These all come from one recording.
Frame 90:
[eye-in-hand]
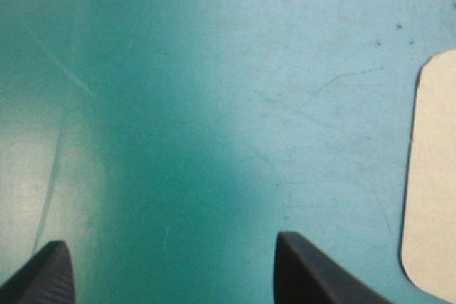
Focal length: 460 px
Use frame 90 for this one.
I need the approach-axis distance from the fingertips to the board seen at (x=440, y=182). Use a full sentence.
Moving straight along its axis, the tool tip reaches the level of the board seen at (x=440, y=182) after 4.6 inches.

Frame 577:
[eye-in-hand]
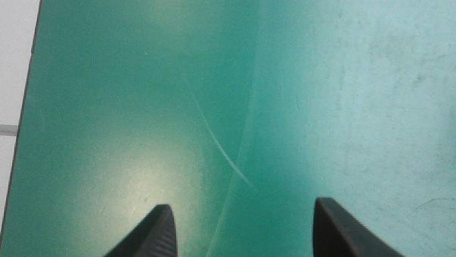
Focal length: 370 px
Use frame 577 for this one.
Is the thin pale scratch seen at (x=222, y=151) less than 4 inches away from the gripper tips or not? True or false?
False.

